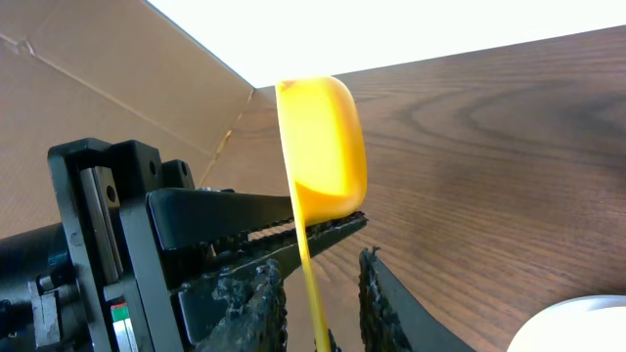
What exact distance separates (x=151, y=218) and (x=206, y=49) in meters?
0.763

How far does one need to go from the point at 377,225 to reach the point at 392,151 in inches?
4.23

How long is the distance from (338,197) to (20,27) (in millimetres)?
760

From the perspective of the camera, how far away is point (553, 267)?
258mm

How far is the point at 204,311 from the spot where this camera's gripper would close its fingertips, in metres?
0.035

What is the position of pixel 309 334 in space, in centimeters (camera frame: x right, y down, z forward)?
(0.0, 19.5, 38.5)

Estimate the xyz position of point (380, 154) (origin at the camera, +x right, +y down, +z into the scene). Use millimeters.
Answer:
(98, -29, 447)

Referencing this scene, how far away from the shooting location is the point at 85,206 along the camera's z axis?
10.3 centimetres

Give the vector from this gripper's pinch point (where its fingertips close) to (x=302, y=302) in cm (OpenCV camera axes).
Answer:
(-0.9, 13.3, 31.9)

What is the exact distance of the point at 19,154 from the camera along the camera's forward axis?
1.948ft

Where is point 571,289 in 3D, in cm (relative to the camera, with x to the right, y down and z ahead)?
(20.3, 9.0, 24.4)

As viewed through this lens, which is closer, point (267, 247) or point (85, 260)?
point (85, 260)

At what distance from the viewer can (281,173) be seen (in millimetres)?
591

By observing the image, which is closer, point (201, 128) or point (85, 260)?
point (85, 260)

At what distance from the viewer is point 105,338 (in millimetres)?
98

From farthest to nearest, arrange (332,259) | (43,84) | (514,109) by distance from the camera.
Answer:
(43,84) → (332,259) → (514,109)

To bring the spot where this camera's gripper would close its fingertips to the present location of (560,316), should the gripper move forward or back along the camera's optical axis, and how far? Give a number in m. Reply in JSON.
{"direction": "forward", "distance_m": 0.114}

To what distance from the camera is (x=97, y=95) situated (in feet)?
2.145

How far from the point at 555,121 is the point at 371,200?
0.697 feet

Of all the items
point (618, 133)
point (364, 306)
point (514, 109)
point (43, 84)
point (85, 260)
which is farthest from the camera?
point (43, 84)

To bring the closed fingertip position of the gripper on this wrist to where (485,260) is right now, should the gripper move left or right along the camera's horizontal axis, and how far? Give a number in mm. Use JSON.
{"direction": "right", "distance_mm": 164}

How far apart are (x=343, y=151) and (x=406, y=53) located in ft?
1.408

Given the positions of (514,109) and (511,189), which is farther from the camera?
(514,109)

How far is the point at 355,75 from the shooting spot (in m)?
0.576

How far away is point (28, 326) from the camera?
10.2 centimetres

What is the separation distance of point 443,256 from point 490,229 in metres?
0.052

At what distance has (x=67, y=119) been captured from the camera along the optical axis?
0.630 meters
